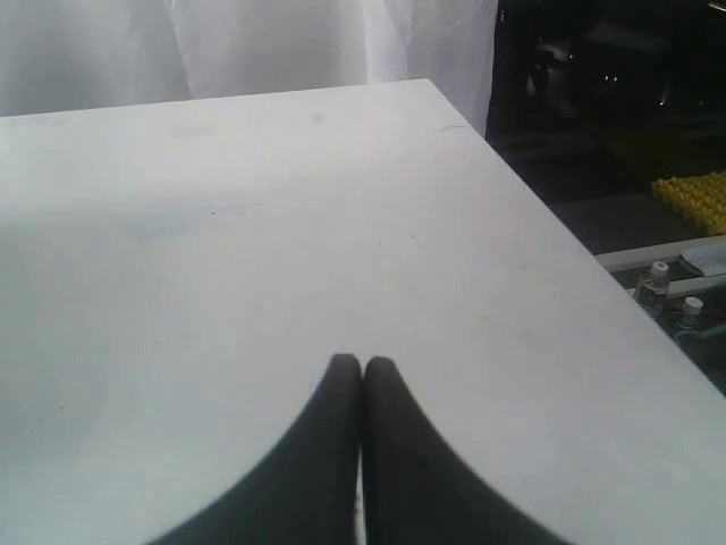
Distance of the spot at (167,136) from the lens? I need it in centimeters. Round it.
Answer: The depth is 62 cm.
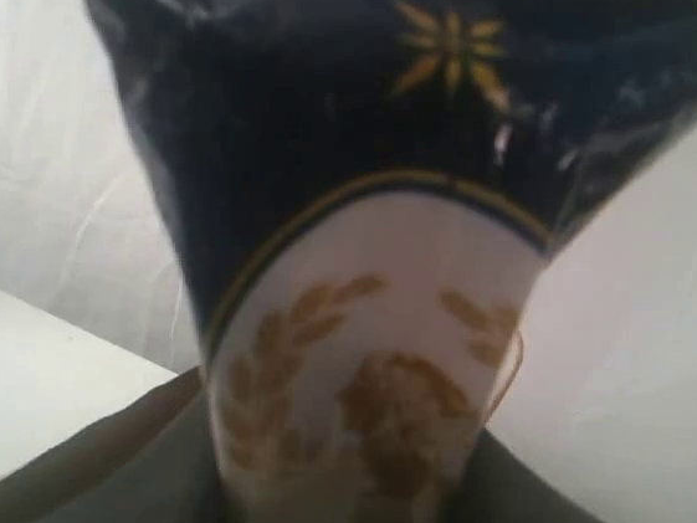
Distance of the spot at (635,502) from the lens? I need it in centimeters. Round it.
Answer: The depth is 68 cm.
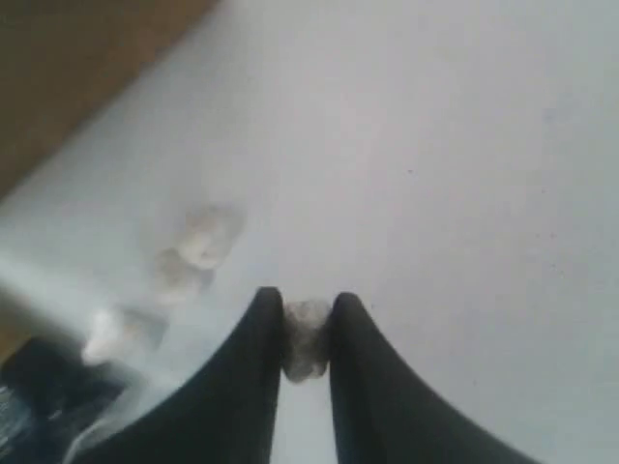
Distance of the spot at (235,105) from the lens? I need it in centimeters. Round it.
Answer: The depth is 17 cm.
